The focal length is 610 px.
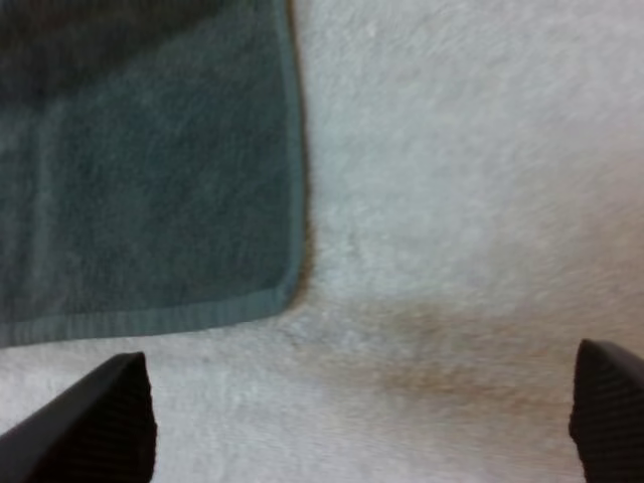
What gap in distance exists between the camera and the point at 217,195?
1.080 feet

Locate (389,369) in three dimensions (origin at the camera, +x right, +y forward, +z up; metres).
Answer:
(0.031, 0.311, -0.060)

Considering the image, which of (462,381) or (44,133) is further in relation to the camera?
(44,133)

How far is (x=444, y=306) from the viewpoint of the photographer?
31.2 cm

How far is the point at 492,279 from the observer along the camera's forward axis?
1.020ft

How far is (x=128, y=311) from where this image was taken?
33.3 centimetres

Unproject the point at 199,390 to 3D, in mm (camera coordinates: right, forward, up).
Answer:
(-68, 323, -74)

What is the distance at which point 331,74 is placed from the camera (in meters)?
0.34

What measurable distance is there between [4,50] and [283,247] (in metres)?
0.21

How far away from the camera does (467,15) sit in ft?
1.11

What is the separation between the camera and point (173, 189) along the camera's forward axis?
1.097 feet

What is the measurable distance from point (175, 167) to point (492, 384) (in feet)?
0.66

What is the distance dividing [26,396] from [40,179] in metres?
0.12

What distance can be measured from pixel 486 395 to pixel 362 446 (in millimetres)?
66

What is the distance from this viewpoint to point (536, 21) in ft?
1.09

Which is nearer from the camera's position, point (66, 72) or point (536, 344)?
point (536, 344)

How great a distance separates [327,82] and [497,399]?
0.19 metres

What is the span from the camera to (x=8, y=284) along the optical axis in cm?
34.7

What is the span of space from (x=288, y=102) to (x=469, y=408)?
187mm

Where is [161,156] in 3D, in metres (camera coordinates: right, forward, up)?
(-0.092, 0.339, 0.052)
